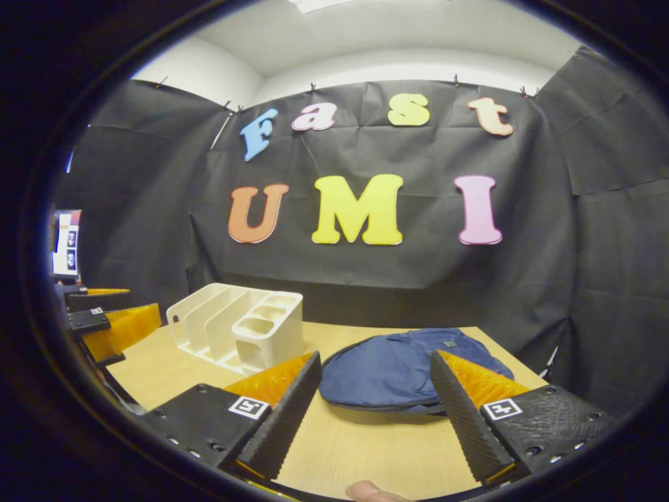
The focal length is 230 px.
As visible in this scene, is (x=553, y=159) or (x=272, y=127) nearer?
(x=553, y=159)

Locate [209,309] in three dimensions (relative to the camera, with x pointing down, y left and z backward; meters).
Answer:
(0.186, 0.382, -0.569)

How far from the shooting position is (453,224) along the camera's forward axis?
2.335 feet

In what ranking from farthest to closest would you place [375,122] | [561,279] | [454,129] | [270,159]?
[270,159] > [375,122] > [454,129] > [561,279]

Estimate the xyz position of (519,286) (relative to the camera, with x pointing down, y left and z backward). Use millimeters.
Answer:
(148, -674, -606)

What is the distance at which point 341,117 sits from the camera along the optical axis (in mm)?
912

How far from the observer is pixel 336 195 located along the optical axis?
2.883 feet

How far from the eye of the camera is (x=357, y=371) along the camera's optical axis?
37.1 cm

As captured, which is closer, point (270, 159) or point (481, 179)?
point (481, 179)

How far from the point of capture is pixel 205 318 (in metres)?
0.544

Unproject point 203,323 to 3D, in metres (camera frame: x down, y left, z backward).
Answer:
(0.227, 0.391, -0.534)

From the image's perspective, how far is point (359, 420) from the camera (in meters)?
0.293

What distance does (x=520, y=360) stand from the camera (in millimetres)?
556

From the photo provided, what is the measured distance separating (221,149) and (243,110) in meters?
0.359

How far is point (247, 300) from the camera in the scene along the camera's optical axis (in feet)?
2.006

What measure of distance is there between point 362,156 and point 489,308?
876 millimetres

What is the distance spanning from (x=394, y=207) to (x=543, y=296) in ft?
2.366

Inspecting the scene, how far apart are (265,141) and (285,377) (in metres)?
1.221

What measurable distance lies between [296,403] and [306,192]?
36.26 inches

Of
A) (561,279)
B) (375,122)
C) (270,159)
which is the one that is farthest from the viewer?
(270,159)

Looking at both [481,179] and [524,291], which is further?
[481,179]

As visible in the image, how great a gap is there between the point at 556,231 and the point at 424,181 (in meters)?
0.603

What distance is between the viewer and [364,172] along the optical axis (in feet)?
2.798
